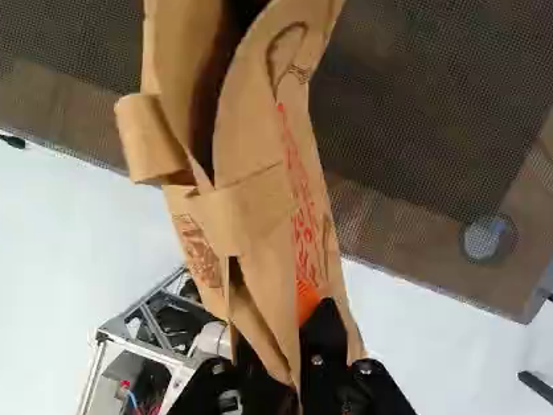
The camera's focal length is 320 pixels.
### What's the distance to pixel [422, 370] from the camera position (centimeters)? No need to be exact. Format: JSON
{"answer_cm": 123}

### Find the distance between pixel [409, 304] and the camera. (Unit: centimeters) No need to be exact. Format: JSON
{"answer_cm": 120}

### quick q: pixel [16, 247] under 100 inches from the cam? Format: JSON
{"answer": true}

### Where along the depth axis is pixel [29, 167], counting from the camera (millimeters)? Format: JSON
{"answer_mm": 1199}

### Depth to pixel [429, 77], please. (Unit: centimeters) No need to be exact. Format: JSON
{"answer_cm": 47}

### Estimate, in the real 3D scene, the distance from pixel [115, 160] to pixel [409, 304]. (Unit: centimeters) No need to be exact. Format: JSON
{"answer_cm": 113}

